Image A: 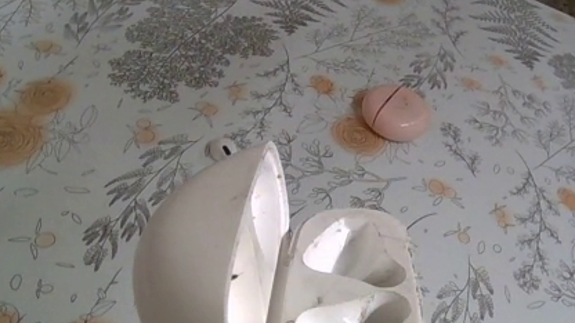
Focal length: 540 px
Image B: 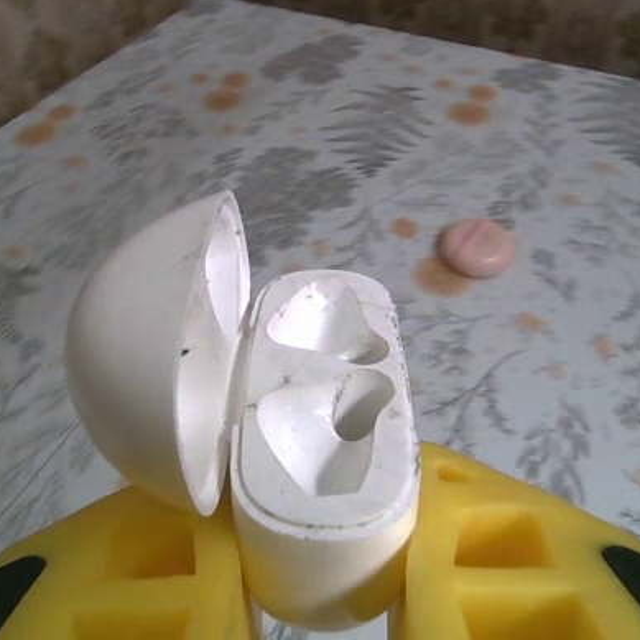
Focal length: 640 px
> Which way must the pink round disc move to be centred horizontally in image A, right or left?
left
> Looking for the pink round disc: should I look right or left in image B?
right
